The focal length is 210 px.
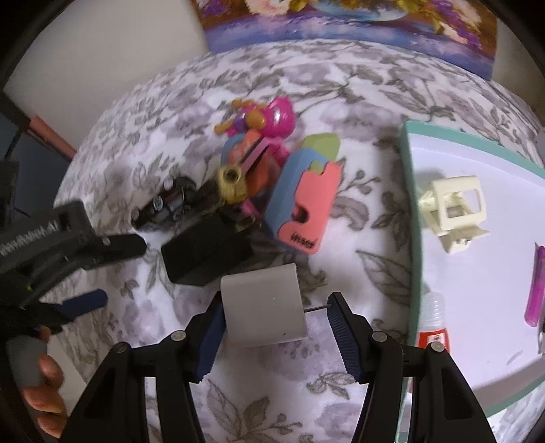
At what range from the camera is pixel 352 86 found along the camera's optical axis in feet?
0.598

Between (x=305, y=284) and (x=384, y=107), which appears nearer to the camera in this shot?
(x=305, y=284)

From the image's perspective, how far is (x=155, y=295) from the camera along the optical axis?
0.544 ft

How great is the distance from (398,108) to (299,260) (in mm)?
189

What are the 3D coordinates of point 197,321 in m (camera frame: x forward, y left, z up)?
(0.087, 0.036, -0.037)

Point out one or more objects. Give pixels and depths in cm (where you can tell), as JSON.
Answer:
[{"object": "black adapter", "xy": [207, 252], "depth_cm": 12.0}, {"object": "black toy car", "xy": [163, 208], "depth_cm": 15.8}, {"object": "flower painting", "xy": [340, 20]}, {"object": "cream hair clip", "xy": [455, 211], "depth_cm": 10.3}, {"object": "white charger plug", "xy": [264, 305], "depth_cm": 9.9}, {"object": "small bottle", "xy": [433, 327], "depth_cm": 9.2}]

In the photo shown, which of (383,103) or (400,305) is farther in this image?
(383,103)

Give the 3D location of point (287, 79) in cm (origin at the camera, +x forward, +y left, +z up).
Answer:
(20.6, -1.4, 20.0)

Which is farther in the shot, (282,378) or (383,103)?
(383,103)

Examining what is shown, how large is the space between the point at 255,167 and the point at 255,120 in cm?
4.8

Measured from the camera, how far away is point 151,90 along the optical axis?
0.329 metres

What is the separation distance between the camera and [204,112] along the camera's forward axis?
8.90 inches

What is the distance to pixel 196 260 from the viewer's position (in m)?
0.120

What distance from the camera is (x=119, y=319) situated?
17.0 centimetres

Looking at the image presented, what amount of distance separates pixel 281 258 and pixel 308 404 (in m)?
0.110

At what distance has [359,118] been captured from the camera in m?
0.166

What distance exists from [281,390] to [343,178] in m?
0.166

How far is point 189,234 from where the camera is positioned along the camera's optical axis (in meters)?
0.126
